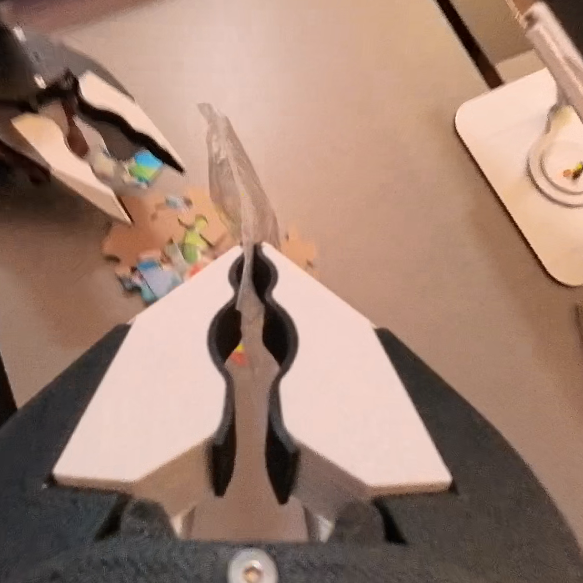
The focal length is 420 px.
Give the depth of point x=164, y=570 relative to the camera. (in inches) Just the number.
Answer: 2.0
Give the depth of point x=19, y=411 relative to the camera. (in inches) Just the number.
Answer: 2.8
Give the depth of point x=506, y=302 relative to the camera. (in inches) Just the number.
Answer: 17.5
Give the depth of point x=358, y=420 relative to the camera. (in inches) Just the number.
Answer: 3.0
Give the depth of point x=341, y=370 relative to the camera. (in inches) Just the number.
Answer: 3.3
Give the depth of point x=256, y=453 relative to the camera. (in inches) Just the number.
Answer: 15.0
